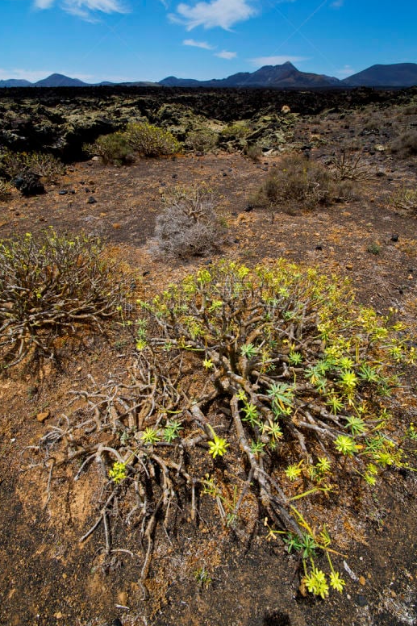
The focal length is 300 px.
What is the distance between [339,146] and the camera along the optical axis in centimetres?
1109

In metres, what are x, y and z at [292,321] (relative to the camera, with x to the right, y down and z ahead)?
(0.72, 0.07, 2.62)

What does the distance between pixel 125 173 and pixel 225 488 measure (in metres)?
8.69

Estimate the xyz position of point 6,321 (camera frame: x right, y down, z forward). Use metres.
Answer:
(-2.05, 0.09, 3.06)

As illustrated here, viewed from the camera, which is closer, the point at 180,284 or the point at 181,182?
the point at 180,284

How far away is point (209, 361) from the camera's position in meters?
2.09

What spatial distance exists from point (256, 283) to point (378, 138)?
1139 centimetres

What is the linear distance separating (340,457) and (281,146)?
37.2 ft

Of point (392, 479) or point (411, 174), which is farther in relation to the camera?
point (411, 174)

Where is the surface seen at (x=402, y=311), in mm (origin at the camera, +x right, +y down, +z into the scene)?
(2309, -15, 3625)

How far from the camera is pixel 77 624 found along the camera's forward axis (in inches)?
63.8

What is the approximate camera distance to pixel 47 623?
1637mm

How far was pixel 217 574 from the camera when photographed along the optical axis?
69.8 inches

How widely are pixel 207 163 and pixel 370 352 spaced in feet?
28.6

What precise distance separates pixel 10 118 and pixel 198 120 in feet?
25.0

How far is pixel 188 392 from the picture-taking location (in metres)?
2.68

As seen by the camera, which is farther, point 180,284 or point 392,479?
point 180,284

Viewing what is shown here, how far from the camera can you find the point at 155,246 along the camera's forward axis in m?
5.02

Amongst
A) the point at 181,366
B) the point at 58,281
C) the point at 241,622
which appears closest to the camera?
the point at 241,622

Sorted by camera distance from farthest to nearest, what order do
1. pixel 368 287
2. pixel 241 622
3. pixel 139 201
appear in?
pixel 139 201 > pixel 368 287 > pixel 241 622

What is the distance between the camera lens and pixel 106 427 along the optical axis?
7.28 ft

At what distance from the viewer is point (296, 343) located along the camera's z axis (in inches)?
99.1

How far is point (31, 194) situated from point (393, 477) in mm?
8482
